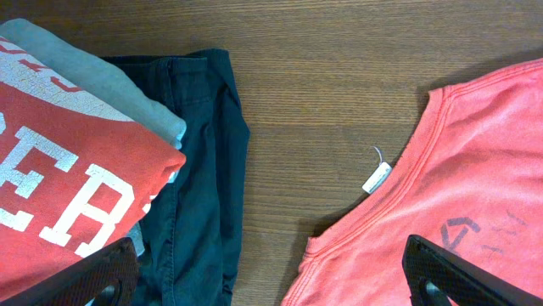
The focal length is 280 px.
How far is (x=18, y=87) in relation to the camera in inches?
6.27

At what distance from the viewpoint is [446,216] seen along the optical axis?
244 mm

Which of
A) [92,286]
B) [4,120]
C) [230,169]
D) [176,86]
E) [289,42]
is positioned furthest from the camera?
[289,42]

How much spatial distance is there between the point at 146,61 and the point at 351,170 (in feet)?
0.692

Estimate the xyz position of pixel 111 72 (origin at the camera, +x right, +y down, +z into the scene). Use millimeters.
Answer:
(-123, -62, 207)

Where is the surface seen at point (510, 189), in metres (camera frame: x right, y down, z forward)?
(0.208, 0.032, 0.239)

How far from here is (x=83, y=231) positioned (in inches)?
6.50

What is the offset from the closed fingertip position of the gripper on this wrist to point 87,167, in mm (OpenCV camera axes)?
(-110, -26, 68)

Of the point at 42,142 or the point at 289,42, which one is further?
the point at 289,42

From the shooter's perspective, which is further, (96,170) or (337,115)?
(337,115)

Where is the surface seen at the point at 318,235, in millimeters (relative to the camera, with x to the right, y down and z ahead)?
(42, 75, 255)

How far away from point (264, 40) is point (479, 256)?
279 millimetres

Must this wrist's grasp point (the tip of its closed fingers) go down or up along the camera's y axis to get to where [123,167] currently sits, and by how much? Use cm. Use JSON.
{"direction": "up", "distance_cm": 2.5}

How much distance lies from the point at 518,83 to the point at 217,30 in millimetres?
284

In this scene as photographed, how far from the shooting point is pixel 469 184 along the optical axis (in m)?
0.242

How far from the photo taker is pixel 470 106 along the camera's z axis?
250 millimetres

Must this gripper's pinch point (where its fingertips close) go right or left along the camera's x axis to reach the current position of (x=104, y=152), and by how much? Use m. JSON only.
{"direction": "left", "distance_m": 0.102}

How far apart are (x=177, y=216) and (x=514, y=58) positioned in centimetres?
33.3

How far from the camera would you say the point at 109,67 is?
0.209m

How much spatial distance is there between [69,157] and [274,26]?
0.208 m

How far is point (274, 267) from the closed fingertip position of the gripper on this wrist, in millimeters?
175

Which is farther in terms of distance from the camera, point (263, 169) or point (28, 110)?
point (263, 169)

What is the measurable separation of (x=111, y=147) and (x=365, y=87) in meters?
0.216

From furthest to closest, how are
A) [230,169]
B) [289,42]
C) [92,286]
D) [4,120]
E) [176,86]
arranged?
[289,42] > [230,169] > [176,86] > [4,120] > [92,286]

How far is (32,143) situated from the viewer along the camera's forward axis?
155mm

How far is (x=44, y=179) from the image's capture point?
155 mm

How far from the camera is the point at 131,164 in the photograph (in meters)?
0.173
